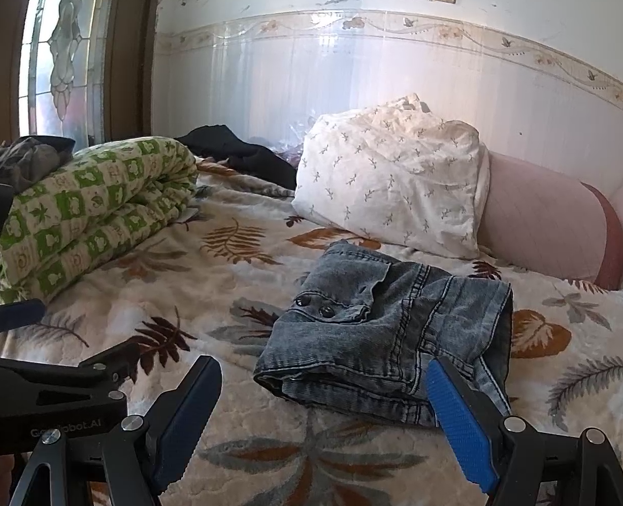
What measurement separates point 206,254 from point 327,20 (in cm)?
83.8

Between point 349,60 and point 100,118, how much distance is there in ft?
2.92

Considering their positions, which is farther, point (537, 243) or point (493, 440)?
point (537, 243)

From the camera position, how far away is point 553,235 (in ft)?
1.71

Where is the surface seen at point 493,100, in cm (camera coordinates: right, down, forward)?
(51.2, -44.7, 70.2)

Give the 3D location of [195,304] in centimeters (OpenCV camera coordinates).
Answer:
(-13.6, 5.9, 34.6)

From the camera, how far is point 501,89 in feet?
2.22

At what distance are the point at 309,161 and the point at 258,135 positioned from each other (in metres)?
0.50

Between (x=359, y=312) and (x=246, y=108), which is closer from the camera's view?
(x=359, y=312)

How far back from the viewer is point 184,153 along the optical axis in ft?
1.78

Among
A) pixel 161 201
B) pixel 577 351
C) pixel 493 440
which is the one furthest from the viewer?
pixel 161 201

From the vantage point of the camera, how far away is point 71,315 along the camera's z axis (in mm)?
282

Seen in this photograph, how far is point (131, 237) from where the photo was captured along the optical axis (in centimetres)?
44.2

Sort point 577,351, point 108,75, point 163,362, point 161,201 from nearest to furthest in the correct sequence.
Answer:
point 163,362 < point 577,351 < point 161,201 < point 108,75

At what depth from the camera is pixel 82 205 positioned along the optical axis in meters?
0.32

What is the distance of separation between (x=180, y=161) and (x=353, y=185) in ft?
1.08

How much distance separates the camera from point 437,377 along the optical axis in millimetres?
110

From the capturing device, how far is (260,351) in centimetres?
29.2

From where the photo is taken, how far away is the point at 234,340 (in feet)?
1.00

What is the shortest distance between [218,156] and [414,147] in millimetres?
476

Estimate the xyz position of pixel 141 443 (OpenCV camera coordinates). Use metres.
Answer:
(-0.048, 0.052, 0.065)

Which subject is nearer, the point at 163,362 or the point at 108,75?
the point at 163,362

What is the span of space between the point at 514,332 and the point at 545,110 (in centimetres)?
71.8
